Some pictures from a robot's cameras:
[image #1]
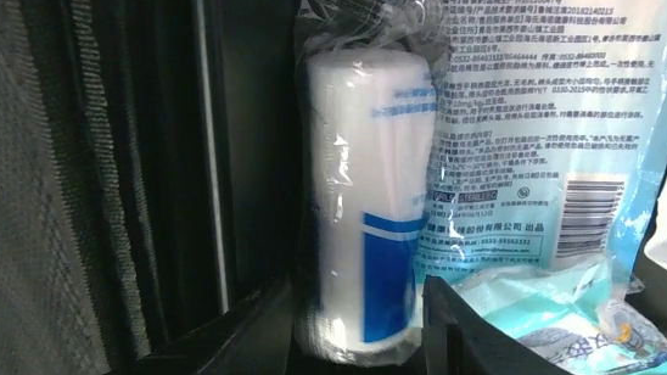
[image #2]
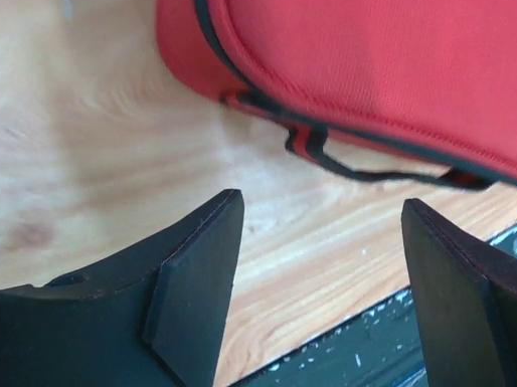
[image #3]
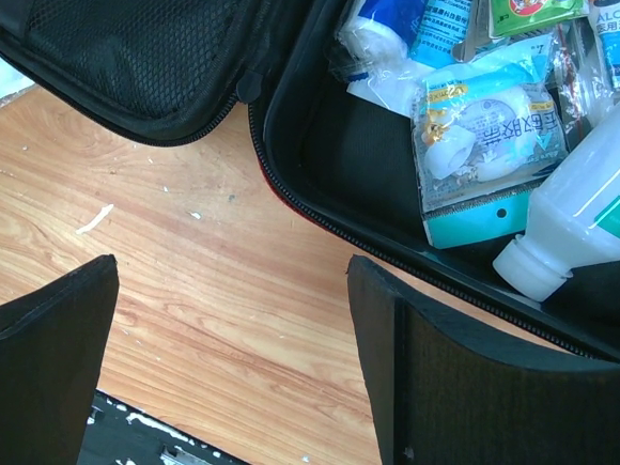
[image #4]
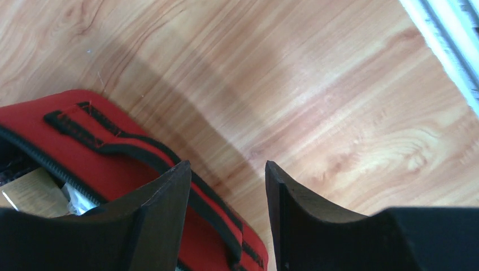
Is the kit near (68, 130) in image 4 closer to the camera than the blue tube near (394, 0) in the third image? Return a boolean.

True

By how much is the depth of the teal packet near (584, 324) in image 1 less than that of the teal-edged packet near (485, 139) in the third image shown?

5.8 centimeters.

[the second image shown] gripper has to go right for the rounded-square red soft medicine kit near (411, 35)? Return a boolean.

True

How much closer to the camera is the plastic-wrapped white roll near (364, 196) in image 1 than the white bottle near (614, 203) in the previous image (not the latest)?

5.9 centimeters.

